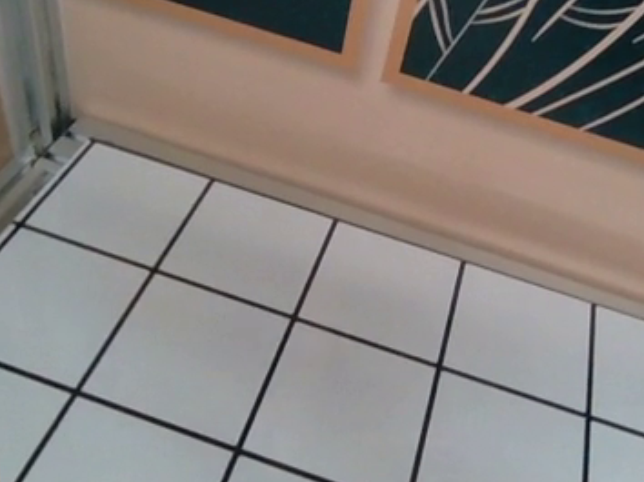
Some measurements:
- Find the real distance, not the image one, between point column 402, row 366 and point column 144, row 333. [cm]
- approximately 16.4 cm
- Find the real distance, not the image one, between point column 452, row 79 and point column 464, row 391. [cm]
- approximately 20.6 cm
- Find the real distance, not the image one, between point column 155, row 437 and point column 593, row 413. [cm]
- approximately 27.3 cm
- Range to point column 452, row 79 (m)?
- approximately 0.479 m
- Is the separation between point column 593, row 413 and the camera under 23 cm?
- no
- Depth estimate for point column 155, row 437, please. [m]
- approximately 0.407 m
